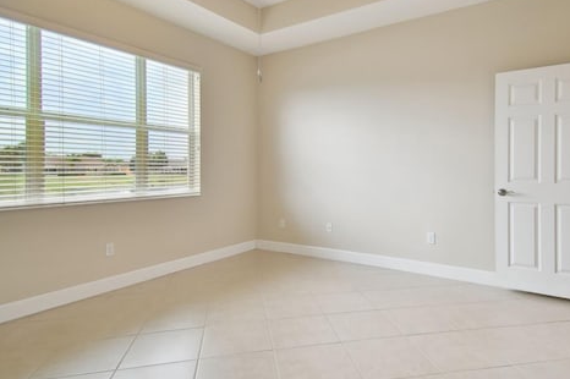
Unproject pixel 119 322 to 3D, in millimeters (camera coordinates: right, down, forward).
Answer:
(-1275, 1022, 2790)

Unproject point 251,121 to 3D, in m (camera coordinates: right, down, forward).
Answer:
(-0.48, -1.02, 4.97)

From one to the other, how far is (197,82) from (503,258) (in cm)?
392

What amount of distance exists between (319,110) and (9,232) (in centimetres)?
340

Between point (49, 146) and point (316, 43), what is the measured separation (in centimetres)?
322

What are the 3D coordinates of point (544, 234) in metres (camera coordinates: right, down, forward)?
(2.39, 0.41, 2.90)

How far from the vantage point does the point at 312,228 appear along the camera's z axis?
462 cm

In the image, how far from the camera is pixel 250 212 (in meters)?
5.04

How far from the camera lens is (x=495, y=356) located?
2080 millimetres

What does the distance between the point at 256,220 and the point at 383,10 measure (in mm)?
3295

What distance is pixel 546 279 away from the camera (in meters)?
2.91

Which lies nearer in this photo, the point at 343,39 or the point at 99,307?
the point at 99,307

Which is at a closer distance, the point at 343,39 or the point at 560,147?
the point at 560,147

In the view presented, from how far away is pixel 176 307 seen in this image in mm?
3042

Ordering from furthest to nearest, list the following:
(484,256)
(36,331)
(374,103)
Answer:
1. (374,103)
2. (484,256)
3. (36,331)

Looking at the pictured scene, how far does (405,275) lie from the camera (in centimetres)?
369

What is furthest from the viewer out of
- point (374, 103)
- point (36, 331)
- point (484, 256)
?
point (374, 103)

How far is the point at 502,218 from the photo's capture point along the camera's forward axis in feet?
10.2

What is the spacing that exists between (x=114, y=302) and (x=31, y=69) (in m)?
2.11

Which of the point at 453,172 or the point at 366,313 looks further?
the point at 453,172

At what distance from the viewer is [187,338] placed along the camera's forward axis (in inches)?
97.8

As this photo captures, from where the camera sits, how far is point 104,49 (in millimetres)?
3332

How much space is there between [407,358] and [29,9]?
3.90 metres
